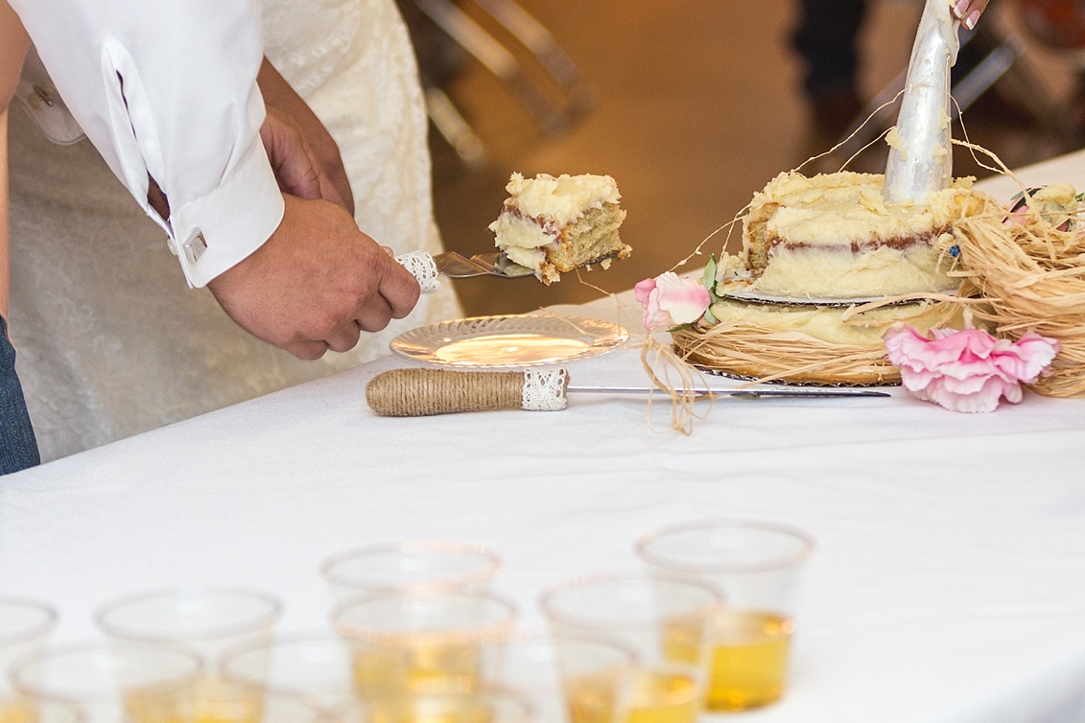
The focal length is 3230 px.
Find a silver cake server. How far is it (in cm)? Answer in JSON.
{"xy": [470, 268], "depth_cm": 202.3}
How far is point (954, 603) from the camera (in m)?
1.645
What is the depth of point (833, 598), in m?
1.655
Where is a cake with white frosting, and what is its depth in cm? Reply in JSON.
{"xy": [848, 240], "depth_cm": 197.5}
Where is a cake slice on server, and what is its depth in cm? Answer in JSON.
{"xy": [561, 224], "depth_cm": 201.5}
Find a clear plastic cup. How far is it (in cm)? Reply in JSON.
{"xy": [657, 650], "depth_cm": 147.3}
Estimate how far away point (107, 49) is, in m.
1.839
